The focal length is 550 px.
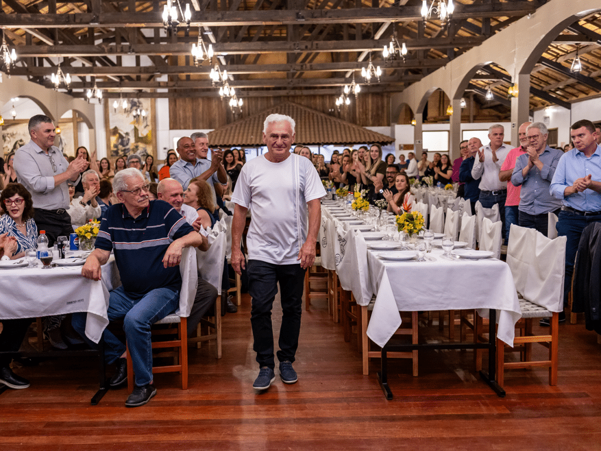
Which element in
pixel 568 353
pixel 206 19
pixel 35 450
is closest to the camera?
pixel 35 450

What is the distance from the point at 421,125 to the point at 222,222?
1341 centimetres

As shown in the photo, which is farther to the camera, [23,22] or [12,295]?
[23,22]

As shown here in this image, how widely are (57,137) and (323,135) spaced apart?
8.69 meters

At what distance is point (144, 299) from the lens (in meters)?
3.22

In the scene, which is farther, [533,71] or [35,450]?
[533,71]

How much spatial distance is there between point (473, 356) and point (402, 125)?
55.4 ft

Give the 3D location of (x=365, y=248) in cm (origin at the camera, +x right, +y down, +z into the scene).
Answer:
(41, 14, 346)

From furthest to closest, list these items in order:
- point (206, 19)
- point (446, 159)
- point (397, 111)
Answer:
1. point (397, 111)
2. point (446, 159)
3. point (206, 19)

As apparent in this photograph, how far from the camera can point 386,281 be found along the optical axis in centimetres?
316

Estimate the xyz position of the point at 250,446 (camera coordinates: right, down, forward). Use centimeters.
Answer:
(-24, 105, 262)

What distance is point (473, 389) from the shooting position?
10.7 ft

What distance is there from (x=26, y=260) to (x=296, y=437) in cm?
197

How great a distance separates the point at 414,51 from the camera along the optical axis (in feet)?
59.6

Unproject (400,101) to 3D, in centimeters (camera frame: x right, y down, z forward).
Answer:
(344, -427, 1897)

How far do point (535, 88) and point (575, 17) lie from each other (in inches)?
430

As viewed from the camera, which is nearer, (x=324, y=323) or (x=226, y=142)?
(x=324, y=323)

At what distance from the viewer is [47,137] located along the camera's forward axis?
417 centimetres

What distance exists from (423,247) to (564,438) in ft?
4.24

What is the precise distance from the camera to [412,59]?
14.8m

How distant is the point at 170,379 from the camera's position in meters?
3.54

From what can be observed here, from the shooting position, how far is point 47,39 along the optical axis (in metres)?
12.1

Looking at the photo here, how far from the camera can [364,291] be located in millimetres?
3467
